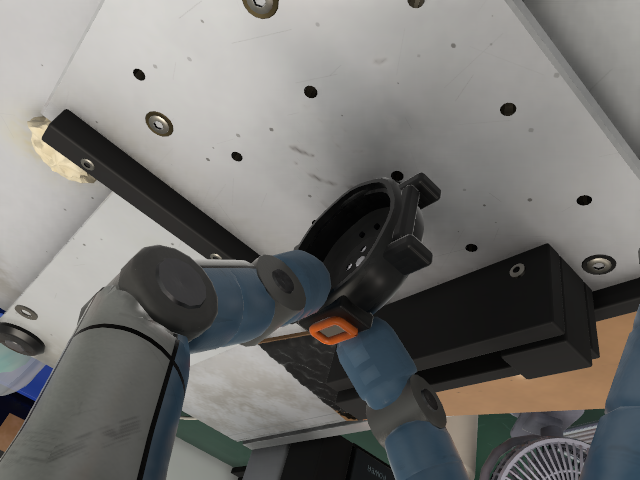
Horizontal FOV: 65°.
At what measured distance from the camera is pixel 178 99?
0.499 feet

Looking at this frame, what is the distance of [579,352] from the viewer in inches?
5.53

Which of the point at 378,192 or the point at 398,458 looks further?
the point at 378,192

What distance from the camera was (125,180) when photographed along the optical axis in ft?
0.559

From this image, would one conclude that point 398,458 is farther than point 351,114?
No

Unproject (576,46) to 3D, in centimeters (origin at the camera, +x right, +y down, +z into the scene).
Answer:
(6.8, -5.1, 13.3)

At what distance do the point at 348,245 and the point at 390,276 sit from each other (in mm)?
36

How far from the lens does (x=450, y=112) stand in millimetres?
132

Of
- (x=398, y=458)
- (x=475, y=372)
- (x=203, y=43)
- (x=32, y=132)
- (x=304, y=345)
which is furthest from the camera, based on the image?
(x=304, y=345)

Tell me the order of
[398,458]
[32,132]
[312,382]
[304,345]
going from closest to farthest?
[398,458] < [32,132] < [304,345] < [312,382]

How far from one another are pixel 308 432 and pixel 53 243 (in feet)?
0.848

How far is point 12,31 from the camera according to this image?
0.672ft

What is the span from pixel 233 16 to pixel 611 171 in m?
0.106

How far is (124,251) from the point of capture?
26.2 cm

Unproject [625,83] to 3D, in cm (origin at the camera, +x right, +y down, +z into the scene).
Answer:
(8.3, -4.2, 13.7)

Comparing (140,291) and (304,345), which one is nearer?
(140,291)

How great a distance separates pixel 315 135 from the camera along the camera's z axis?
0.488 feet

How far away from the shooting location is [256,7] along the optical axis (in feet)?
0.407

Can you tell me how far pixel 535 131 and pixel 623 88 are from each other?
32 millimetres

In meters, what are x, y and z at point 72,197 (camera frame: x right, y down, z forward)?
(-0.135, -0.023, 0.277)

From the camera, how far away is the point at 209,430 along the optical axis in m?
0.920

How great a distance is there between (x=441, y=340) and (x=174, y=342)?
116mm

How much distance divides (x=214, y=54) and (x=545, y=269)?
11.3 centimetres
